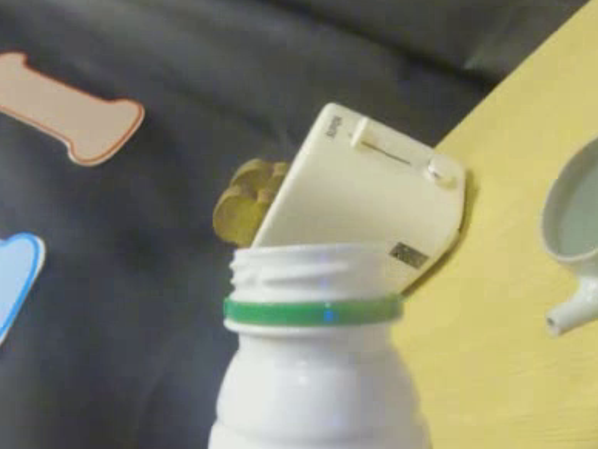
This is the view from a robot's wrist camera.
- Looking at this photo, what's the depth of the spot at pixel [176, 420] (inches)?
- about 18.6in
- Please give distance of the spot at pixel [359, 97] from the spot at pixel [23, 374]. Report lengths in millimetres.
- about 622mm
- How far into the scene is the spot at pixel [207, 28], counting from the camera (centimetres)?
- about 72.6cm
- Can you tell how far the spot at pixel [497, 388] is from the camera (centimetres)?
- about 26.5cm
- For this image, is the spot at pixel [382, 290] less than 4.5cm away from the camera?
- no
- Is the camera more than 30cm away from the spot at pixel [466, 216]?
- yes
